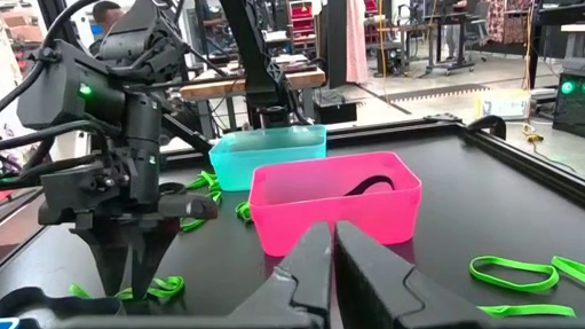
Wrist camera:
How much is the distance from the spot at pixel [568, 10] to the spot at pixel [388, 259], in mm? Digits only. 3417
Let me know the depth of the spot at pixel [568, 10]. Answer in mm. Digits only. 2661
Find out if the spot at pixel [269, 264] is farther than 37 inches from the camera Nope
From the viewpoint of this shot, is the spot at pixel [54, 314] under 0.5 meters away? Yep
